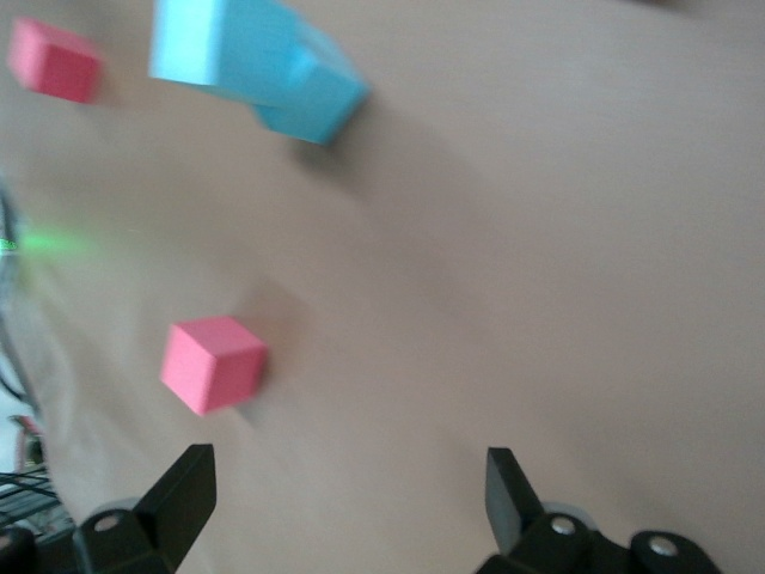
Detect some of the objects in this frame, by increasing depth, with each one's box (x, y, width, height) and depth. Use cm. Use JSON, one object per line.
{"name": "blue cube", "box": [149, 0, 151, 105], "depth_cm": 26.4}
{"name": "blue cube", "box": [253, 24, 116, 121], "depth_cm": 32.1}
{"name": "pink cube", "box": [161, 317, 107, 98], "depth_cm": 37.7}
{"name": "pink cube", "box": [7, 18, 95, 85], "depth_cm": 51.5}

